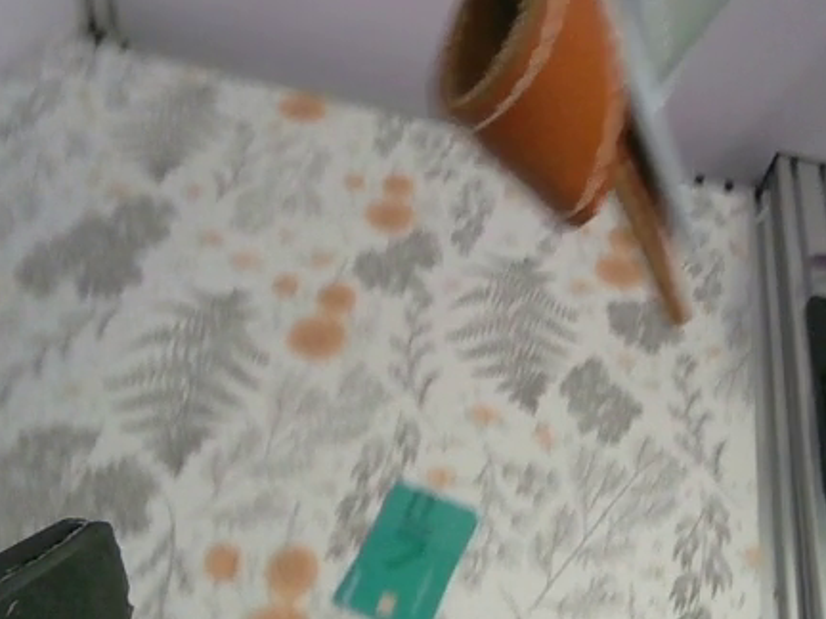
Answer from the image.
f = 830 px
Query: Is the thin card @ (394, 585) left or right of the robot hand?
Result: left
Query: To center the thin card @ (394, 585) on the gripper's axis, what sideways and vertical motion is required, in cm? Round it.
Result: left by 6 cm; down by 29 cm
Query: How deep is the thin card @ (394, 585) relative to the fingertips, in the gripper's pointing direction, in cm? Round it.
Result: 27 cm
